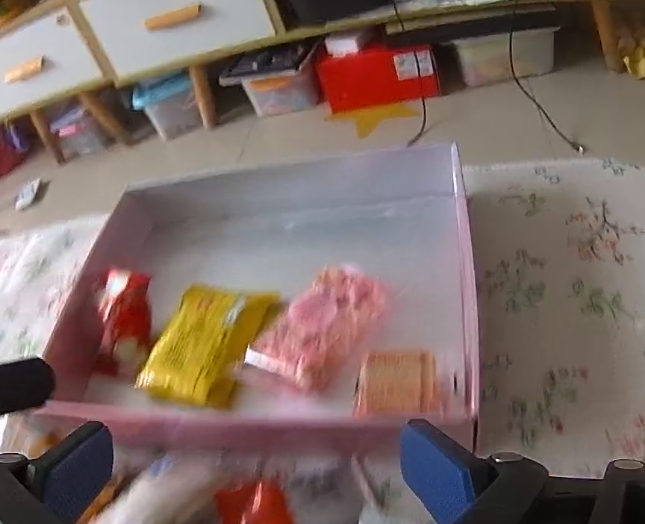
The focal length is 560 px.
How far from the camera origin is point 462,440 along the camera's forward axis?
235mm

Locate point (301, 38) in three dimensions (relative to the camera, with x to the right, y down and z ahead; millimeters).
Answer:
(-32, -442, 1041)

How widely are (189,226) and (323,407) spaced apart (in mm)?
203

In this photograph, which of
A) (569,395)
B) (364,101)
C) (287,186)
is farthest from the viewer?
(364,101)

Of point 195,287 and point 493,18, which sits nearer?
point 195,287

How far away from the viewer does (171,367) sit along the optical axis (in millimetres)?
305

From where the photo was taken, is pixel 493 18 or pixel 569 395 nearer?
pixel 569 395

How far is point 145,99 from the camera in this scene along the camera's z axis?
1.15 m

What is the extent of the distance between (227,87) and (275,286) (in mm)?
927

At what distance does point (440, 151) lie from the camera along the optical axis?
355mm

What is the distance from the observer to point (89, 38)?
3.309 feet

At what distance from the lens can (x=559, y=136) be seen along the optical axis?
887 mm

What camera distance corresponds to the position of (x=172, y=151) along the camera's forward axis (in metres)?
1.19

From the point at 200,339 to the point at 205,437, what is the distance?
65 millimetres

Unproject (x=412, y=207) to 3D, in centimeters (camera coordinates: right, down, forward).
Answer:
(6.2, -3.8, 38.1)

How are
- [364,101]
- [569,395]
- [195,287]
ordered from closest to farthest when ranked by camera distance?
1. [569,395]
2. [195,287]
3. [364,101]

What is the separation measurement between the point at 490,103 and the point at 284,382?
868 mm

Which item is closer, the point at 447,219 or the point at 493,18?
the point at 447,219

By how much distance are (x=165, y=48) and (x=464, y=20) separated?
1.894 feet

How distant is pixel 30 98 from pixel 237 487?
3.902ft

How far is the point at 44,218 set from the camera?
45.50 inches

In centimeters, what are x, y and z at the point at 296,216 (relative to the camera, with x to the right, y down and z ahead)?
(-1.8, -3.3, 40.2)

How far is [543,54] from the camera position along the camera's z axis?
0.97m
